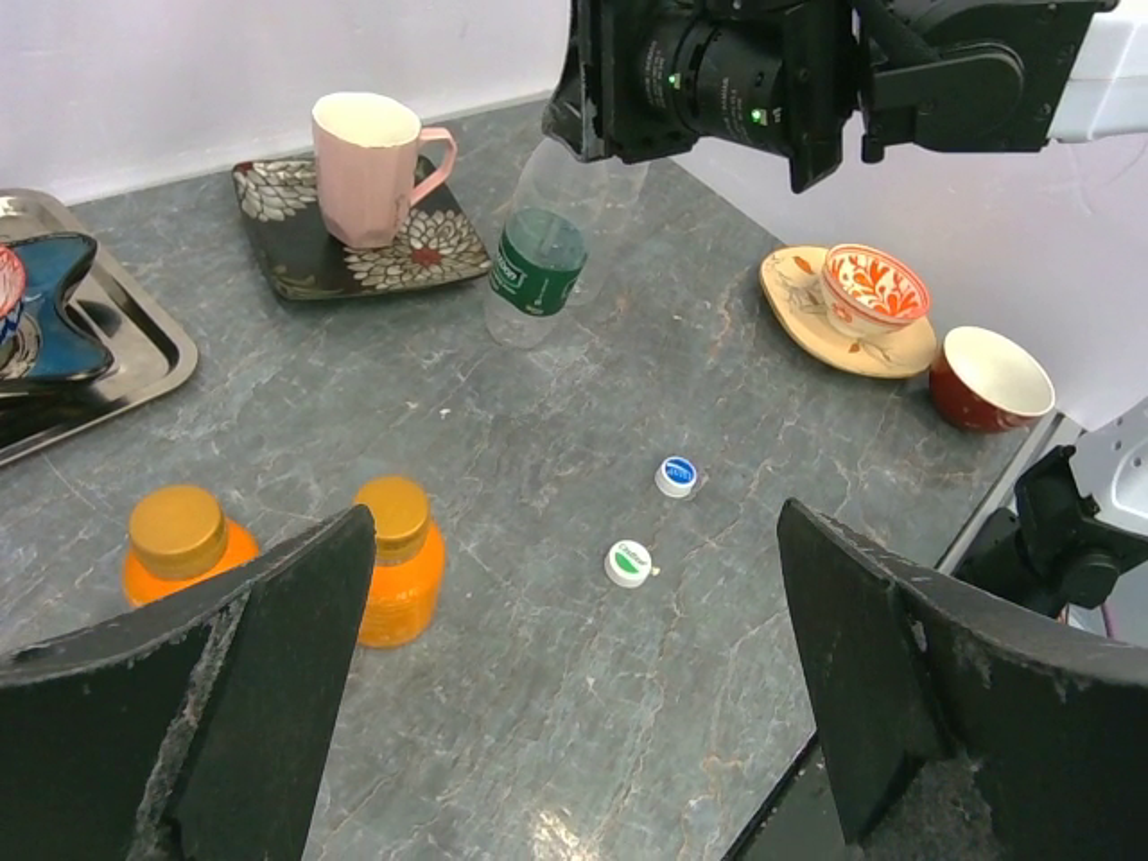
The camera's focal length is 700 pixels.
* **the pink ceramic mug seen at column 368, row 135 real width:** 11.8 cm
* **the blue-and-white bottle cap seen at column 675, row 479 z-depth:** 55.2 cm
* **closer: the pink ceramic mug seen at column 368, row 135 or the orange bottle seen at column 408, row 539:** the orange bottle
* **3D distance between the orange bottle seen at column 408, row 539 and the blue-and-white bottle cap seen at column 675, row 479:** 25.6 cm
